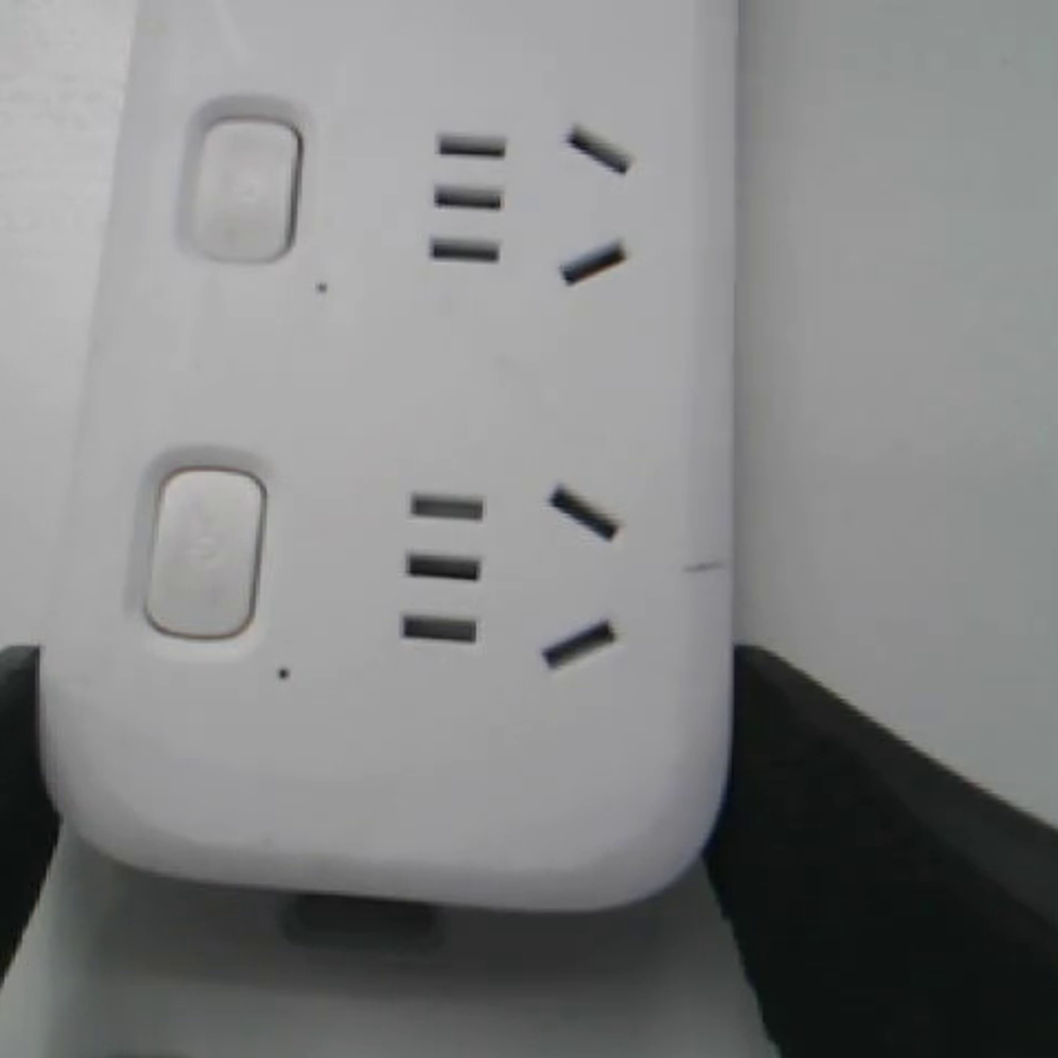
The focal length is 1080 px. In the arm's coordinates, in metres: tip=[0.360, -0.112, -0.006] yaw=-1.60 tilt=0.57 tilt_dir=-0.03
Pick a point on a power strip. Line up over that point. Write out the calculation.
Power strip: at (389, 629)
Where the gripper would land: (392, 769)
Gap right in the image ≈ 0.000 m
Gap up in the image ≈ 0.015 m
Image right, in the arm's axes = (cos(yaw), sin(yaw)) = (cos(-1.60), sin(-1.60)) = (-0.029, -1.000)
Image up, in the arm's axes = (-sin(yaw), cos(yaw)) = (1.000, -0.029)
Move = gap right · image right + gap up · image up = 0.000 · (-0.029, -1.000) + 0.015 · (1.000, -0.029) = (0.015, 0.000) m
Target = tip + move = (0.360, -0.112) + (0.015, 0.000) = (0.375, -0.112) m
Distance to move = √(0.015² + 0.000²) = 0.015 m
Lined up already (within 0.02 m)? 0.015 < 0.02, so yes
